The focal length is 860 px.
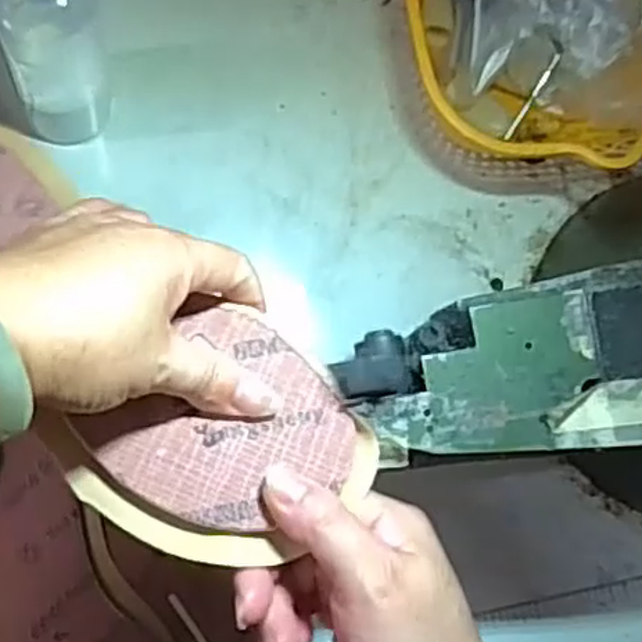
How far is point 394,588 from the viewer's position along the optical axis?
314 millimetres

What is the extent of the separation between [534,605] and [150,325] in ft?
1.208

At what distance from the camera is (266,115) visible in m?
0.574

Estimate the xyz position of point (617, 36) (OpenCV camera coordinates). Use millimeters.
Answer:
(179, -172, 564)

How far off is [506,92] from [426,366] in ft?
0.919

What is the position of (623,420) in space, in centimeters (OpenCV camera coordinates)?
(12.8, 4.4, 38.3)

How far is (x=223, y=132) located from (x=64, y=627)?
12.75 inches

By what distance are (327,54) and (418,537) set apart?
36.3cm

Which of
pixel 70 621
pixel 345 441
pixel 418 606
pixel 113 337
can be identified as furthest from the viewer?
pixel 70 621

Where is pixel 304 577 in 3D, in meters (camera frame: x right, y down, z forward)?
(-0.007, 0.109, 0.357)

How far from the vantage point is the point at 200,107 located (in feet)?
1.856

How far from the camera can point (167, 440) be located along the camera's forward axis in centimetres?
33.6

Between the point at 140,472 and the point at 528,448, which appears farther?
the point at 528,448

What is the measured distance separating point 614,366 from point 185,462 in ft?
0.627

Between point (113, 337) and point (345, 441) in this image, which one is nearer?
point (113, 337)

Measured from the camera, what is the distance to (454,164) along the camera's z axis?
1.930ft

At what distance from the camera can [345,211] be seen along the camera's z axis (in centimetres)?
56.9

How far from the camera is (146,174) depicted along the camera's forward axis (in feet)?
1.778

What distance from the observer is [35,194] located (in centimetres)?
39.1

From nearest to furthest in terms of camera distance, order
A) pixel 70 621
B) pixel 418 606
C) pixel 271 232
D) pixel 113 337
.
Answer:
pixel 113 337
pixel 418 606
pixel 70 621
pixel 271 232

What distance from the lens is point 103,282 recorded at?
0.283m

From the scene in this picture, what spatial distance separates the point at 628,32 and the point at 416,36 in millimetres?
142
